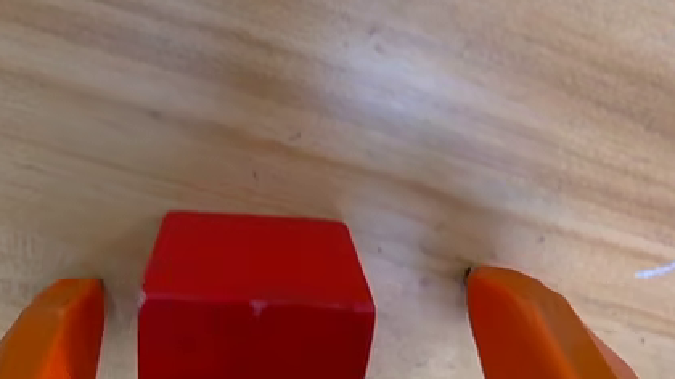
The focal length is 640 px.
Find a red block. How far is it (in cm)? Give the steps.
Position in the image: (257, 305)
Endpoints: (139, 343), (370, 343)
Apparent size = 370 − 139 = 231 px
Actual size ≈ 3.9 cm
Distance = focal length × actual size / apparent size = 640 × 3.9 / 231 = 10.8 cm
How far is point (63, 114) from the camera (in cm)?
13.1
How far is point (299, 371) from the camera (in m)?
0.109
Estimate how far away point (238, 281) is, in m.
0.110
